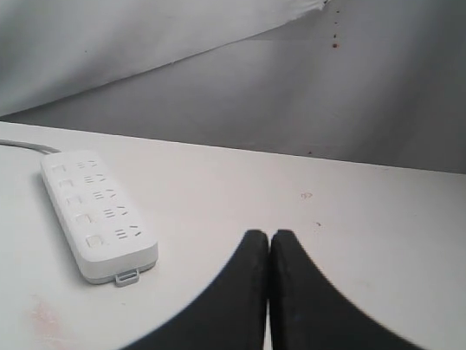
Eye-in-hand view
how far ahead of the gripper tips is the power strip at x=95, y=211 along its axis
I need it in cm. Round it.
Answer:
About 31 cm.
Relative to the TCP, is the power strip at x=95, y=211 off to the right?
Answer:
No.
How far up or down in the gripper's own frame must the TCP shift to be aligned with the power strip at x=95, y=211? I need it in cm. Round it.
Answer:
Down: 13 cm.
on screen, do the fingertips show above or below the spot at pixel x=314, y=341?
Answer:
Above.
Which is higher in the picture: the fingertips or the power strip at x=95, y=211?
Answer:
The power strip at x=95, y=211.
